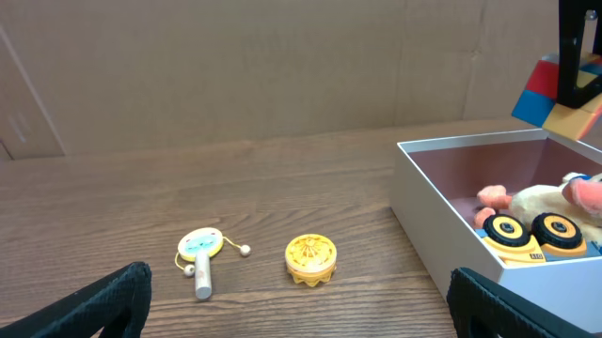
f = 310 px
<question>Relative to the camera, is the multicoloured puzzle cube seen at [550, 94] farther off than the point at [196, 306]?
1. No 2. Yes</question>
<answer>1. No</answer>
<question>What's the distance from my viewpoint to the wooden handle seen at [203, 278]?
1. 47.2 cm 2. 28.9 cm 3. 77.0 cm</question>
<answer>2. 28.9 cm</answer>
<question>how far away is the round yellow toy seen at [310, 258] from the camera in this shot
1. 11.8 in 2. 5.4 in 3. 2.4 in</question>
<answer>1. 11.8 in</answer>
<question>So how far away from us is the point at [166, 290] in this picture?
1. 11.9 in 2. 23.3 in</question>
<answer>1. 11.9 in</answer>
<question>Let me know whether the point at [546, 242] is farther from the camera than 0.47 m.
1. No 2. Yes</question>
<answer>1. No</answer>
